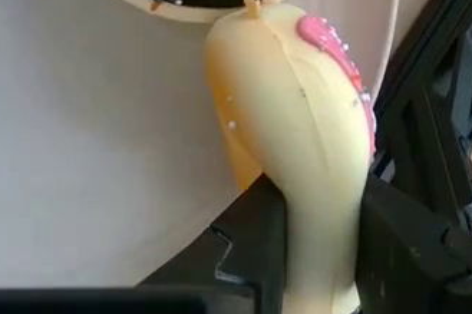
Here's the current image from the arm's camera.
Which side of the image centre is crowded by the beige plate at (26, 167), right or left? left
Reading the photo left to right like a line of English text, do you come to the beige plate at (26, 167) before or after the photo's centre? before
